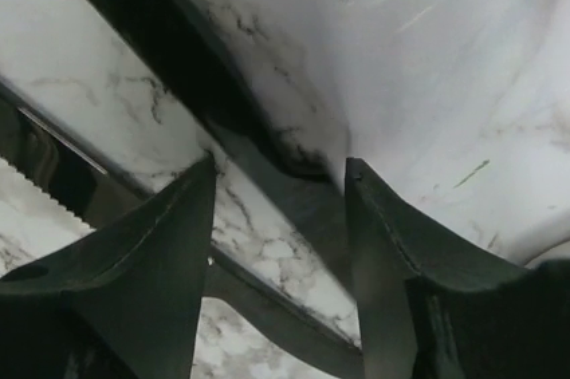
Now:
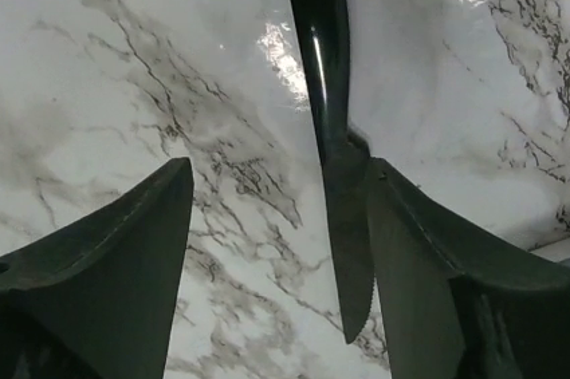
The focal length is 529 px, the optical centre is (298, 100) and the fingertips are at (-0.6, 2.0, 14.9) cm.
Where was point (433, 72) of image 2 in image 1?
[548, 14]
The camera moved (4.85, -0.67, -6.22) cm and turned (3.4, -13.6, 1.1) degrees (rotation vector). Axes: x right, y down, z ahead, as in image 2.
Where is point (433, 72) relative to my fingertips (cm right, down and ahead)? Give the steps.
Match in image 1: (548, 14)
Lens distortion: small
With the camera's turn undone = (548, 14) rotated by (-3.4, 13.6, -1.1) degrees = (720, 28)
Parallax in x = 720 - 433 = 287 px
Pixels from centre = 720 - 298 = 422 px
Depth = (focal length × move right - pixels from centre × move ahead) / parallax = (529 × 4.85 - 422 × (-6.22)) / 287 = (2565.65 - (-2624.84)) / 287 = 5190.49 / 287 = 18.1 cm
Right of the camera = (x - centre x) × depth / focal length = (433 - 298) × 18.1 / 529 = 4.6 cm
Down from the camera = (y - centre y) × depth / focal length = (72 - 100) × 18.1 / 529 = -1.0 cm
Offset = (right, down, depth) - fingertips = (4.6, -1.0, 18.1) - (-0.6, 2.0, 14.9) = (5.2, -3.0, 3.2) cm
Is that point where the fingertips would close? no
